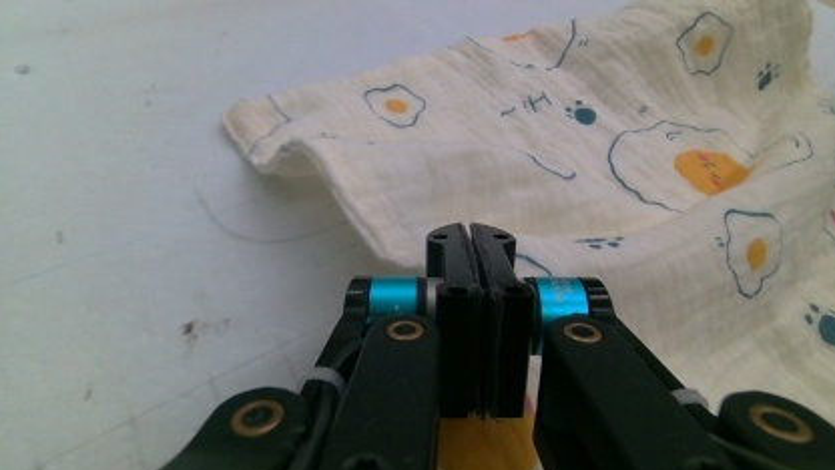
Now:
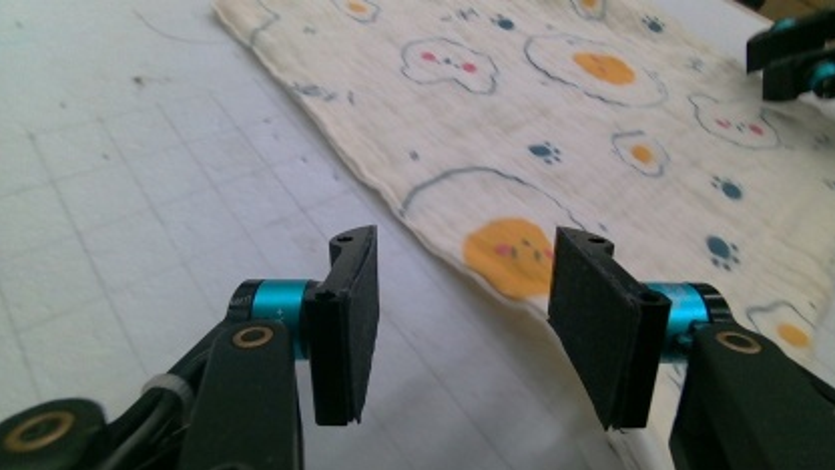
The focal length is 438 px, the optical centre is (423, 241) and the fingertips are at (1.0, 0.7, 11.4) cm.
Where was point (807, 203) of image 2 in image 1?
out of view
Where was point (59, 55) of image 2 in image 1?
[98, 290]
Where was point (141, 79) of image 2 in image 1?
[193, 326]
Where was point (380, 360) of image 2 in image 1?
out of view
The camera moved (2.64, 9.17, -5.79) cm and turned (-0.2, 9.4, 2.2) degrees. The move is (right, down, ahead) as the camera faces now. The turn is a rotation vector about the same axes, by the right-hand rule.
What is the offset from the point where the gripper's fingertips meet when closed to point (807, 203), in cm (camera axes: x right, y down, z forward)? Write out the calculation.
In image 1: out of view, so can't triangulate
Depth: about 22.1 cm
Right of the camera: about 19.6 cm
Down from the camera: about -1.9 cm
From the fingertips = (right, down, depth) - fingertips = (19.6, -1.9, 22.1) - (1.0, 0.7, 11.4) = (18.6, -2.6, 10.7) cm
Would closing now pinch that exact spot? no
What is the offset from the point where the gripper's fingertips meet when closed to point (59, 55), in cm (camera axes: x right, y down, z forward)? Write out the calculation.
In image 1: (98, 290)
Lens distortion: small
With the camera's turn undone = (98, 290) rotated by (0.2, -9.4, -2.2) degrees = (-27, 312)
Disparity in y = 312 - 55 = 257 px
Pixels from centre = 312 - 241 = 71 px
Depth = (focal length * move down - pixels from centre * move ahead) / disparity = (438 * 9.17 - 71 * (-5.79)) / 257 = (4016.46 - (-411.09)) / 257 = 4427.55 / 257 = 17.2 cm
Right of the camera: about -14.5 cm
Down from the camera: about -7.4 cm
From the fingertips = (right, down, depth) - fingertips = (-14.5, -7.4, 17.2) - (1.0, 0.7, 11.4) = (-15.5, -8.1, 5.8) cm
Would closing now pinch that exact spot? no
